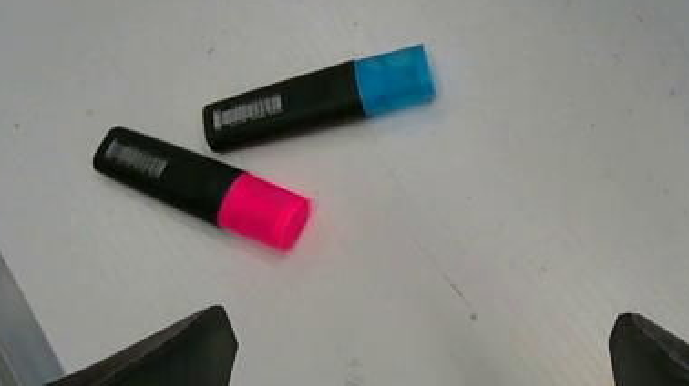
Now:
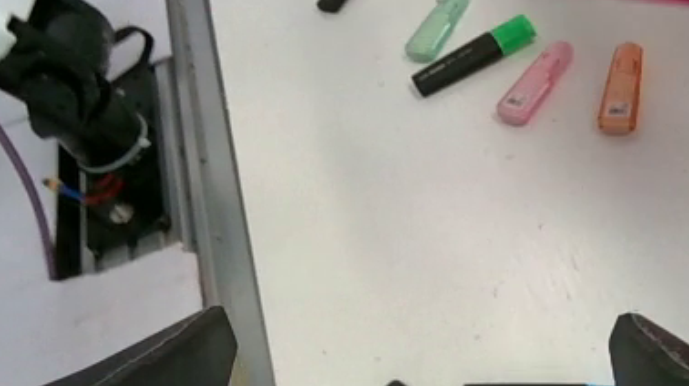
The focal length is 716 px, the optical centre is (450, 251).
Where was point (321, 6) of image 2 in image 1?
out of view
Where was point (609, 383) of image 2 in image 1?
[382, 56]
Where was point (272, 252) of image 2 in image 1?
out of view
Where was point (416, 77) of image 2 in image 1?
out of view
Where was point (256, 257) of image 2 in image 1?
out of view
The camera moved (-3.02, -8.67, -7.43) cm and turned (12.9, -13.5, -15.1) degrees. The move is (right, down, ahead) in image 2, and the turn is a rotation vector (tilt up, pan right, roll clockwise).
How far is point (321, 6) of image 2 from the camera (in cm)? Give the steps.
Match in image 1: out of view, so can't triangulate
Depth by eye ≈ 66.2 cm
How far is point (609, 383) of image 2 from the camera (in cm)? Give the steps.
Match in image 1: (382, 56)
Lens distortion: small
With the camera's turn undone = (382, 56) rotated by (-12.9, 13.5, 15.1) degrees = (581, 231)
Shift in y = 231 − 383 = -152 px
Pixels from centre = 231 − 251 = -20 px
Depth = (focal length × move down − pixels from centre × move ahead) ÷ shift = (716 × (-8.67) − (-20) × (-7.43)) ÷ (-152) = (-6207.72 − 148.6) ÷ (-152) = -6356.32 ÷ (-152) = 41.8 cm
